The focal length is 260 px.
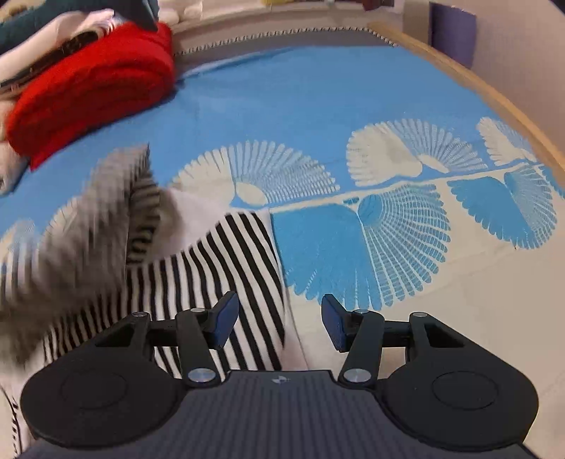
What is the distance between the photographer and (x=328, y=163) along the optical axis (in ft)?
1.257

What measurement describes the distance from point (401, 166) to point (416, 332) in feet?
1.155

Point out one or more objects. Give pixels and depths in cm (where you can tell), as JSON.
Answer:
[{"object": "folded red blanket", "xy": [92, 88], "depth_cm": 46.0}, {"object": "blue patterned bed sheet", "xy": [318, 106], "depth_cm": 48.0}, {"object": "black-and-white striped hooded garment", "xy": [219, 268], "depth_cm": 29.5}, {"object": "hood", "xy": [106, 198]}]

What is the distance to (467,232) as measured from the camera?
29.1cm

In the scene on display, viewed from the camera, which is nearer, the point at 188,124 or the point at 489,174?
the point at 489,174

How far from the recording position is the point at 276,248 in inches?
12.18

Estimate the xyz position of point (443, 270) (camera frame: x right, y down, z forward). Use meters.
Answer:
(0.191, 0.040, 0.269)

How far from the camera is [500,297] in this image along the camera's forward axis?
236 millimetres

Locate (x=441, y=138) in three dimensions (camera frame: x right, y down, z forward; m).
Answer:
(0.294, -0.182, 0.398)

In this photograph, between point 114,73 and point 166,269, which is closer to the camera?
point 166,269

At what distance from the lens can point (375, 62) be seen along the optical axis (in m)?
0.614

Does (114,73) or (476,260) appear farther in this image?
(114,73)

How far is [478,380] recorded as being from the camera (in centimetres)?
4.5

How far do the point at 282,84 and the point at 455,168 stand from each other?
0.430 metres

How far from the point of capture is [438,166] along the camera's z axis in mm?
360

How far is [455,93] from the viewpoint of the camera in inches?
19.24

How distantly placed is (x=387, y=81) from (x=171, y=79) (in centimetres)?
57.0

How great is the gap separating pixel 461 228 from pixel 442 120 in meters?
0.280
